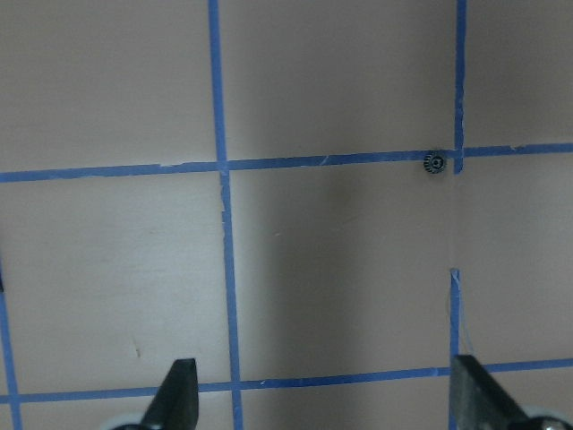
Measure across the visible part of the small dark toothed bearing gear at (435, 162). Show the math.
Real size ≈ 2.3 cm
Edge pixels: (423, 162), (446, 162)
Apparent size = 446 - 423 = 23 px
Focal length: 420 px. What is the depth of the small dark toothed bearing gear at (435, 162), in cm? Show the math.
Depth = focal length * real size / apparent size = 420 * 2.3 / 23 = 42.0 cm
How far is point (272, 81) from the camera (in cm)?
41.3
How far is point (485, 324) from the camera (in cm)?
45.6
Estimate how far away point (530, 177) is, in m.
0.435
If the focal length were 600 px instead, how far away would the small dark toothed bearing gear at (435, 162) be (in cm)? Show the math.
Depth = focal length * real size / apparent size = 600 * 2.3 / 23 = 60.0 cm
